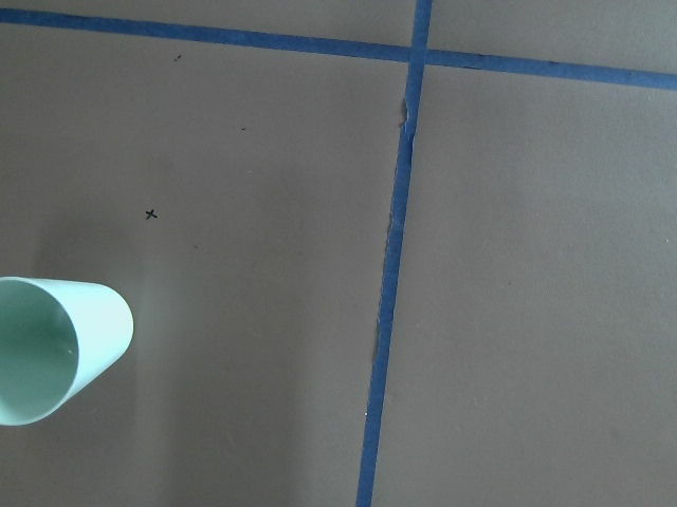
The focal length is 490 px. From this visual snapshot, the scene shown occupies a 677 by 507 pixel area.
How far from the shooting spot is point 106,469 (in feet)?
1.098

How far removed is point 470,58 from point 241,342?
0.244m

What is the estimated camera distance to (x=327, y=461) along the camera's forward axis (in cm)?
33.1

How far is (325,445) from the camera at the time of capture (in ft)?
1.086

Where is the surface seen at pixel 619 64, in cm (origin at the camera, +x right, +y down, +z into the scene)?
(18.4, -12.4, 32.2)

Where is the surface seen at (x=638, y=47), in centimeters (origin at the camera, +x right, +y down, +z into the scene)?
(19.7, -13.5, 32.1)

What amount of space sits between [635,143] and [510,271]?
4.65 inches

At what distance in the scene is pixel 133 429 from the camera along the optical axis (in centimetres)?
33.4

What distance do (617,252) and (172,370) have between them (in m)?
0.308

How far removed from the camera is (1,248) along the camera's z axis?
1.094ft

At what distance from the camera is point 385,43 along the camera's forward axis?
0.325m

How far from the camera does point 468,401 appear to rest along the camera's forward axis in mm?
328

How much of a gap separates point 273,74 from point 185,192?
99 mm

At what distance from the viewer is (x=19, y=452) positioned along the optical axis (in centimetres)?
33.5

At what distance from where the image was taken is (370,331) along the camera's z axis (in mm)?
329

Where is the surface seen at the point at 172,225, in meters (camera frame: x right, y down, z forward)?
(-0.113, -0.018, 0.331)

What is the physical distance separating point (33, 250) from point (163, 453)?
165mm

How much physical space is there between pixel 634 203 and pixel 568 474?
187 millimetres
